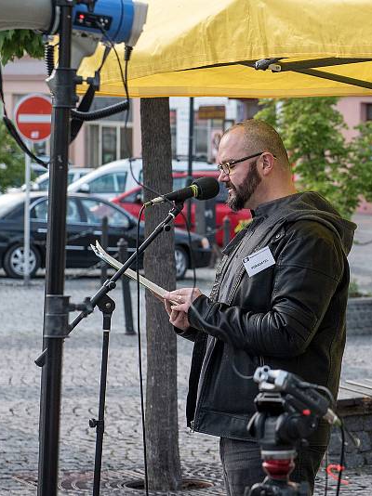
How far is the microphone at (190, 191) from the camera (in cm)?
462.9
